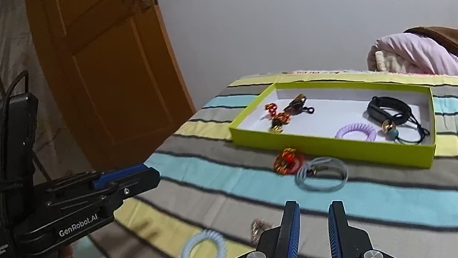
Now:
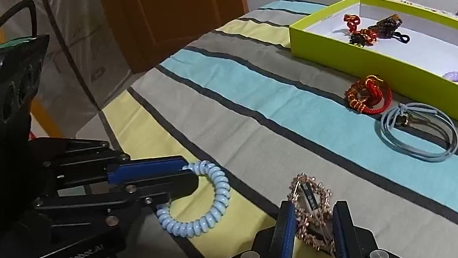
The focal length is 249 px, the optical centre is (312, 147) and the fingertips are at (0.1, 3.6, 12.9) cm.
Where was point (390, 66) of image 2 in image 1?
[297, 140]
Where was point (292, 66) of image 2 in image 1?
[237, 154]
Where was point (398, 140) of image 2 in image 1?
[310, 184]
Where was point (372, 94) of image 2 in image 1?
[289, 161]
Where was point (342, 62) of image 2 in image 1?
[268, 144]
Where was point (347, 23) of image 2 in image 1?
[268, 110]
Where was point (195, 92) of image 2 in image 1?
[176, 186]
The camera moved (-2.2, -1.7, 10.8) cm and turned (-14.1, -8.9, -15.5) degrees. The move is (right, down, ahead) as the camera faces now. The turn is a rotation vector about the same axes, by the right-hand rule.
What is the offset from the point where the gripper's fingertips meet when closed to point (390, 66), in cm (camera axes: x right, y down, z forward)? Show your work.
Match in image 1: (297, 140)
Lens distortion: too large to triangulate
Estimated depth ≈ 18.0 cm
Right of the camera ≈ 6.1 cm
Down from the camera ≈ -6.3 cm
From the fingertips = (right, down, depth) - fingertips = (6.1, -6.3, 18.0) - (0.1, 3.6, 12.9) = (6.0, -9.9, 5.1) cm
Would the fingertips close on that exact spot? no
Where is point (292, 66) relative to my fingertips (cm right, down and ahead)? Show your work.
Match in image 1: (237, 154)
Lens distortion: too large to triangulate
Estimated depth ≈ 23.2 cm
Right of the camera ≈ -1.9 cm
Down from the camera ≈ -7.8 cm
From the fingertips = (right, down, depth) - fingertips = (-1.9, -7.8, 23.2) - (0.1, 3.6, 12.9) = (-2.0, -11.4, 10.3) cm
Would the fingertips close on that exact spot? no
